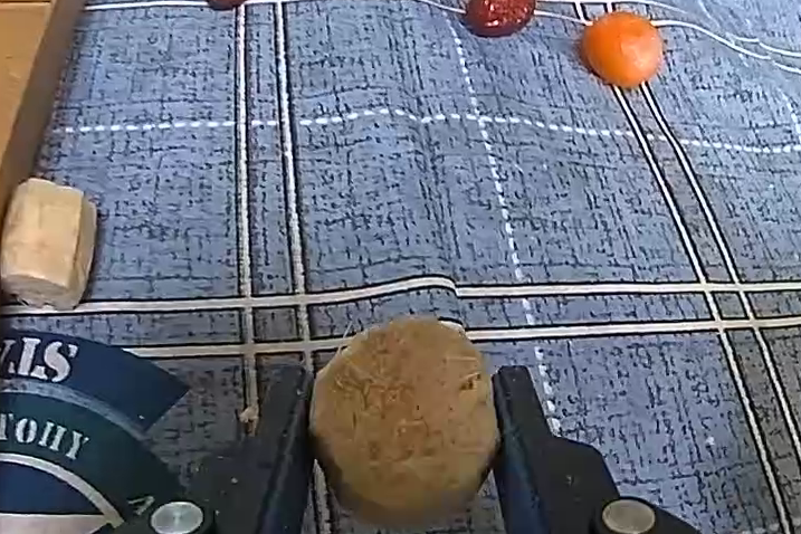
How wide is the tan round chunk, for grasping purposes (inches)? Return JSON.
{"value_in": 1.1}
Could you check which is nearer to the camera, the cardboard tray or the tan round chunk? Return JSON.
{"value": "tan round chunk"}
